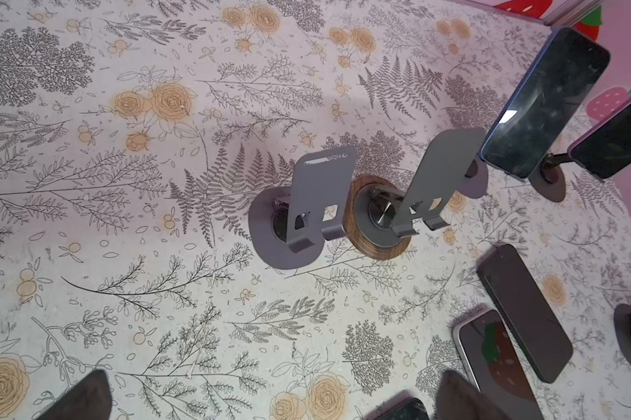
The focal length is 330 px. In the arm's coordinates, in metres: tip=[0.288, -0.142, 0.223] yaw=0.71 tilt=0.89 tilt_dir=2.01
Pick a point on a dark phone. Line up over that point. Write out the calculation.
Dark phone: pixel (509, 283)
Going straight down, the gripper lands at: (194, 358)
Error right in the image ≈ 0.378 m
Error up in the image ≈ 0.072 m
Image right, in the arm's axes = (cos(yaw), sin(yaw)) = (cos(0.71), sin(0.71)) = (0.758, 0.652)
Image up, in the arm's axes = (-sin(yaw), cos(yaw)) = (-0.652, 0.758)
Move = error right · image right + error up · image up = 0.378 · (0.758, 0.652) + 0.072 · (-0.652, 0.758) = (0.240, 0.301) m
New position = tip + move = (0.288, -0.142) + (0.240, 0.301) = (0.528, 0.159) m
Length of the move = √(0.240² + 0.301²) = 0.385 m
Lined up to begin with (within 0.02 m)? 0.385 ≥ 0.02, so no
